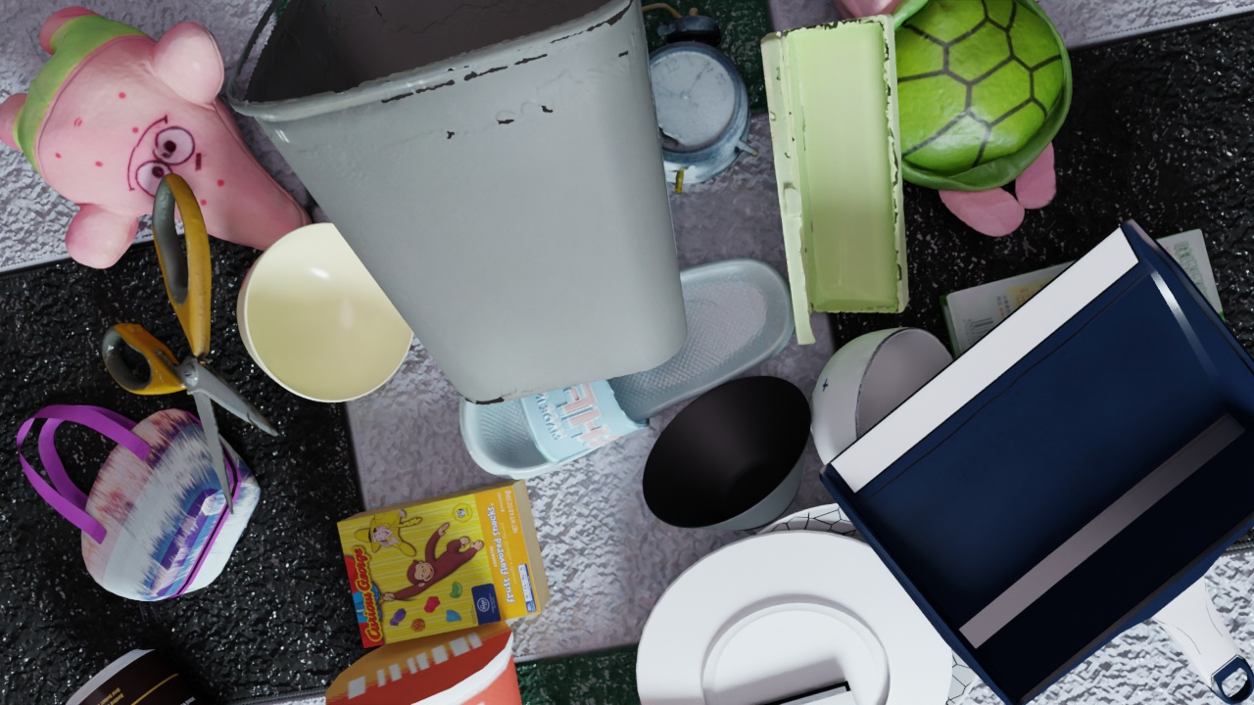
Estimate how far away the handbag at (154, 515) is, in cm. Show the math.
Edges: (31, 485), (259, 485)
True size parallel to the image plane ≈ 16.4 cm
Size in pixels = 259 − 31 = 228 px
Focal length ≈ 900 px
Distance from the camera = focal length × true size ÷ size in pixels = 900 × 16.4 ÷ 228 = 64.7 cm
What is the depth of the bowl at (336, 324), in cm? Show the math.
Edges: (266, 250), (372, 393)
True size parallel to the image plane ≈ 12.3 cm
Size in pixels = √((372 − 266)² + (393 − 250)²) = 178 px
Distance from the camera = focal length × true size ÷ size in pixels = 900 × 12.3 ÷ 178 = 62.2 cm
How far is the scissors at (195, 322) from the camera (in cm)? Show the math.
Edges: (167, 175), (231, 508)
True size parallel to the image plane ≈ 22.3 cm
Size in pixels = √((231 − 167)² + (508 − 175)²) = 339 px
Distance from the camera = focal length × true size ÷ size in pixels = 900 × 22.3 ÷ 339 = 59.2 cm
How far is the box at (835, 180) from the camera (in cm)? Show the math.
Edges: (826, 24), (857, 313)
True size parallel to the image plane ≈ 18.1 cm
Size in pixels = √((857 − 826)² + (313 − 24)²) = 291 px
Distance from the camera = focal length × true size ÷ size in pixels = 900 × 18.1 ÷ 291 = 56.0 cm
